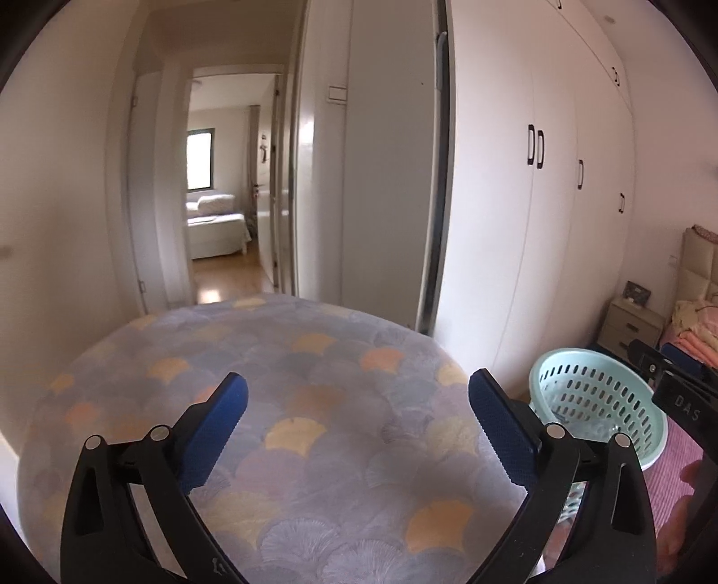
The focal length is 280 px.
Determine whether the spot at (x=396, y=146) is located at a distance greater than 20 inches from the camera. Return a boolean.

True

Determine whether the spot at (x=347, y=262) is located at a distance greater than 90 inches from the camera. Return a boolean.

False

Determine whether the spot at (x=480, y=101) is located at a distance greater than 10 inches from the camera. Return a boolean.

True

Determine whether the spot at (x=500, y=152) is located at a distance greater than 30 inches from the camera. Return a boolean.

False

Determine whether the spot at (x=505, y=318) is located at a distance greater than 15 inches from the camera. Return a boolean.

True

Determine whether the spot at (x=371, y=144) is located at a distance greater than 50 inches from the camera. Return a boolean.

False

